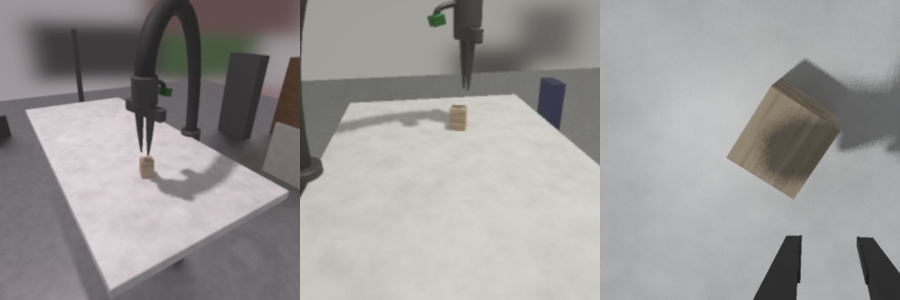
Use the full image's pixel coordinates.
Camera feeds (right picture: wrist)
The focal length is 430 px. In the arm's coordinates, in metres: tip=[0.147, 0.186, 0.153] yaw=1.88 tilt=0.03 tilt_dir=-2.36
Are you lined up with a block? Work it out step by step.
Block: at (785, 138)
Spot straight below the gripper: (823, 172)
Error right in the image: about -0.020 m
Error up in the image: about 0.034 m
Image right, in the arm's axes = (cos(yaw), sin(yaw)) = (cos(1.88), sin(1.88)) = (-0.304, 0.953)
Image up, in the arm's axes = (-sin(yaw), cos(yaw)) = (-0.953, -0.304)
Move = error right * image right + error up * image up = -0.020 * (-0.304, 0.953) + 0.034 * (-0.953, -0.304) = (-0.026, -0.029) m
Goal = tip + move = (0.147, 0.186) + (-0.026, -0.029) = (0.121, 0.157) m
Length of the move = sqrt((-0.026)^2 + (-0.029)^2) = 0.039 m
Lined up (within 0.02 m)? 0.039 >= 0.02, so no
